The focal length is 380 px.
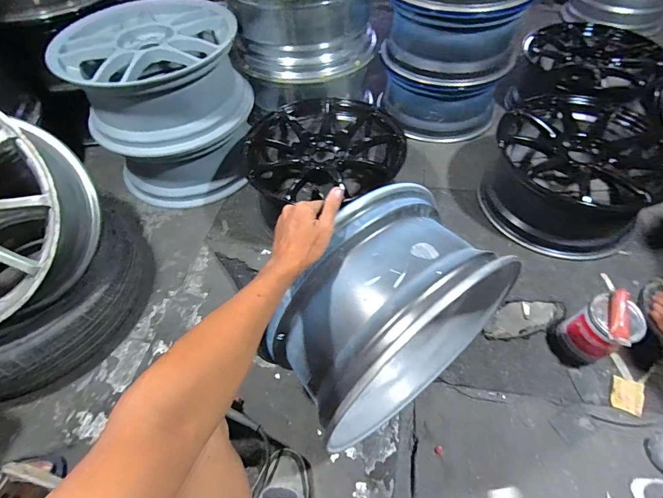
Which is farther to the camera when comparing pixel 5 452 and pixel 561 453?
pixel 5 452

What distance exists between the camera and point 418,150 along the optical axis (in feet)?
4.013

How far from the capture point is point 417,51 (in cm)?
115.6

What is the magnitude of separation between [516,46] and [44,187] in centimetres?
132.7

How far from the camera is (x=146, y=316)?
3.141 feet

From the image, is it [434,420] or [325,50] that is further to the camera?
[325,50]

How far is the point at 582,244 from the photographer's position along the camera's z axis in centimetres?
100.6

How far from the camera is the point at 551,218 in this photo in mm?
1027

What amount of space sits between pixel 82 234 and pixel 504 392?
1020mm

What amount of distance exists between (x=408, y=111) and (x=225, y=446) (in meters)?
1.214

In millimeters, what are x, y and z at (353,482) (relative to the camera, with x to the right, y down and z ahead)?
(41, 437, 719)

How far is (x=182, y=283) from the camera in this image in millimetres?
1019

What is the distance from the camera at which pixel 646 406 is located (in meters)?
0.780

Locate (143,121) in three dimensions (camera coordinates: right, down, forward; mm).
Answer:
(-480, -326, 984)

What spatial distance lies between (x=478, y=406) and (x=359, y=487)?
290 millimetres

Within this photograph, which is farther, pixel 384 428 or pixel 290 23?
pixel 290 23

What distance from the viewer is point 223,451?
372mm

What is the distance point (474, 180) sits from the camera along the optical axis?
1197 millimetres

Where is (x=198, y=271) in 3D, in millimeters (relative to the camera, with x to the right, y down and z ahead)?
(-356, 59, 1033)

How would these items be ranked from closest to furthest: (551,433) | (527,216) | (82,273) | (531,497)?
(531,497) → (551,433) → (82,273) → (527,216)

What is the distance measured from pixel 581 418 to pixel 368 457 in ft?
1.430

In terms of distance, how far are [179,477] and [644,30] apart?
2.282m

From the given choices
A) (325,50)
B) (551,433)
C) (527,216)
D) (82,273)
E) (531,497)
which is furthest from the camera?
(325,50)
